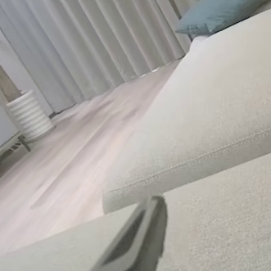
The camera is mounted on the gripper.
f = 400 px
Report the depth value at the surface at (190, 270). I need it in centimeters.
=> 33 cm.
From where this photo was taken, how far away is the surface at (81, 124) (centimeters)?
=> 341 cm.
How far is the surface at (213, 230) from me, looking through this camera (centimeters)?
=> 37 cm.
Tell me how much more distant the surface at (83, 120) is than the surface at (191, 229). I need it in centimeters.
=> 317 cm.
